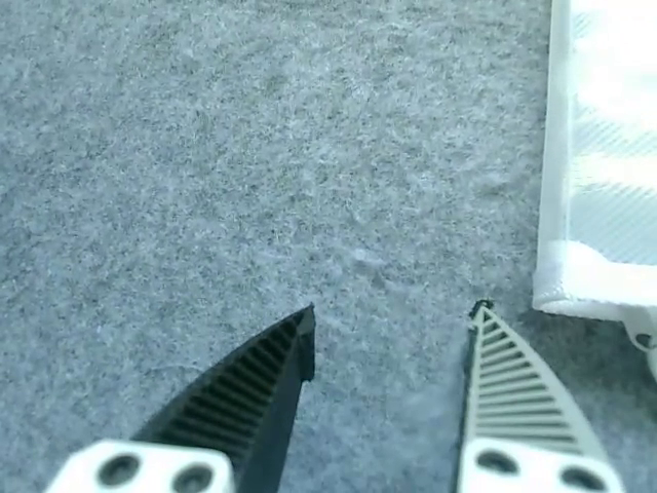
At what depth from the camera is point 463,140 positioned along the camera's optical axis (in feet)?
0.54

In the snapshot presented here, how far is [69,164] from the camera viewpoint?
0.20 m

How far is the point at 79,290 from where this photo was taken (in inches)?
7.32

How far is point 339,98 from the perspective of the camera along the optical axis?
0.18 metres

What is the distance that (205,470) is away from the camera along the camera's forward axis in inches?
2.92

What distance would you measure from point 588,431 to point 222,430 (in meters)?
0.07

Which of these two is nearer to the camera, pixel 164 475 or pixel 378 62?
pixel 164 475

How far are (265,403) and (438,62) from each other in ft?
0.45

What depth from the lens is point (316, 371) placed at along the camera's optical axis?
154mm

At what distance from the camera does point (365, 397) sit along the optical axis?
148mm

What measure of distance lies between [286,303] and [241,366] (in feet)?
0.20

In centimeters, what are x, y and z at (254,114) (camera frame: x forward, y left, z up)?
(18.7, 2.9, 5.3)

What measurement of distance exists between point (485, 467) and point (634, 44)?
15.1cm

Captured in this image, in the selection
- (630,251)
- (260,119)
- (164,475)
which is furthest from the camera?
(260,119)

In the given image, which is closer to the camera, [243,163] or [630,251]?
[630,251]

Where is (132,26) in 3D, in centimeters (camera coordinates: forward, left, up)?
(21.6, 9.0, 10.2)

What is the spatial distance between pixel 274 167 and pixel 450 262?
0.246 ft

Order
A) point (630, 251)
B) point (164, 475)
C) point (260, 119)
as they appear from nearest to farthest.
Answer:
point (164, 475)
point (630, 251)
point (260, 119)

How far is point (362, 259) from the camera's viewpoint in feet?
0.53

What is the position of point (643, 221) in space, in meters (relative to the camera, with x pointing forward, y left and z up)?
(0.142, -0.097, 0.007)

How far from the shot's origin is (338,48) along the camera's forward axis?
185mm

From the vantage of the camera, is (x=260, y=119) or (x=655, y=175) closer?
(x=655, y=175)

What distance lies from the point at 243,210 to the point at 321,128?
0.04m
